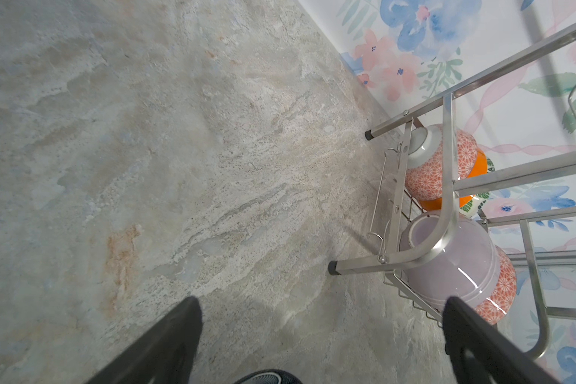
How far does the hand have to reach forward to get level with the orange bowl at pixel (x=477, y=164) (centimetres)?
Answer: ~24.1 centimetres
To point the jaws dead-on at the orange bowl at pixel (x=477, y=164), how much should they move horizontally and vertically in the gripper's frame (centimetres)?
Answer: 20.9 centimetres right, 6.4 centimetres down
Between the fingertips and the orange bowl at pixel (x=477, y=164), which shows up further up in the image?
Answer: The orange bowl at pixel (x=477, y=164)
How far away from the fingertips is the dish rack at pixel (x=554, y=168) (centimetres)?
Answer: ~21.5 centimetres
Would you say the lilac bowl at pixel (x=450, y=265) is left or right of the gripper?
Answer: Right
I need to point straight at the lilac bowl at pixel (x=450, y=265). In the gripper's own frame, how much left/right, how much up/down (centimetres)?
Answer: 13.6 centimetres right, 12.4 centimetres down
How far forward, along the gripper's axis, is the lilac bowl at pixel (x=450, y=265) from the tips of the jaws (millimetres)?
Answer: ~134 millimetres
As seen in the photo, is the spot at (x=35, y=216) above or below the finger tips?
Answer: Above
